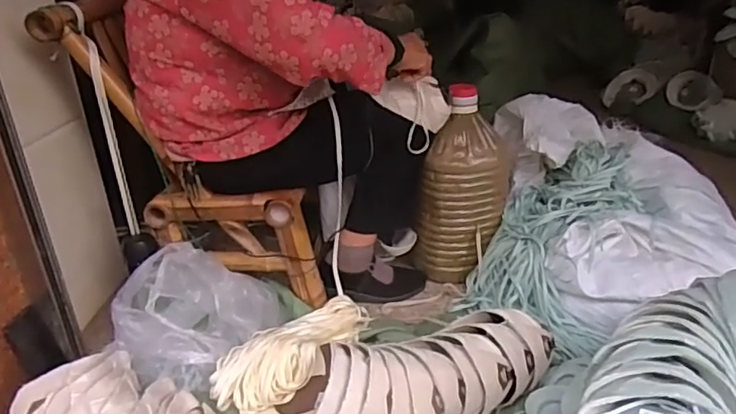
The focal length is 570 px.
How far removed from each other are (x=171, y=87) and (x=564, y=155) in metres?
0.81

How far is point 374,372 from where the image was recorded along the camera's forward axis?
84.2 cm

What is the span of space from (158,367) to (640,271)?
0.88m

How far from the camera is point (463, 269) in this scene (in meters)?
1.24

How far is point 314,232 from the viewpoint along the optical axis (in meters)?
1.23

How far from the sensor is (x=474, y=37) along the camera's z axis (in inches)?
80.27

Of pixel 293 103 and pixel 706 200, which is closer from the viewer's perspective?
pixel 293 103

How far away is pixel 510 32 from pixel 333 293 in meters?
1.30

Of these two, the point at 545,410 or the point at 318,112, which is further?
the point at 318,112

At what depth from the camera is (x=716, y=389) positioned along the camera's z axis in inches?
25.33

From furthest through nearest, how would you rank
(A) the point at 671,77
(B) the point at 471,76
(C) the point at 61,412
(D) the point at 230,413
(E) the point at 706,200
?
1. (A) the point at 671,77
2. (B) the point at 471,76
3. (E) the point at 706,200
4. (D) the point at 230,413
5. (C) the point at 61,412

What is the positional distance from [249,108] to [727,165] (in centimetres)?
164.7

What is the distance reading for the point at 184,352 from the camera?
0.99 meters

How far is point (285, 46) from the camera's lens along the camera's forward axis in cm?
80.0

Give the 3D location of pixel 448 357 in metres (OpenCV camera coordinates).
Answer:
(0.124, 0.231, 0.872)

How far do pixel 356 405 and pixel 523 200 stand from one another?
638 mm

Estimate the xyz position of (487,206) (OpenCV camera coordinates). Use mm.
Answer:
(255, -1, 1215)

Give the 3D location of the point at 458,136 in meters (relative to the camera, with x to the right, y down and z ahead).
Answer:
(0.183, -0.143, 1.149)

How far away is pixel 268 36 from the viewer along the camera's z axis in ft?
2.67

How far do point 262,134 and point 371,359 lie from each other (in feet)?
1.38

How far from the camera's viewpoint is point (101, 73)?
97.6cm

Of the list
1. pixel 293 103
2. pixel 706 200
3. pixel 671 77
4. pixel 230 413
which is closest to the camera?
pixel 230 413

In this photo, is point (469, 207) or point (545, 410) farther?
point (469, 207)
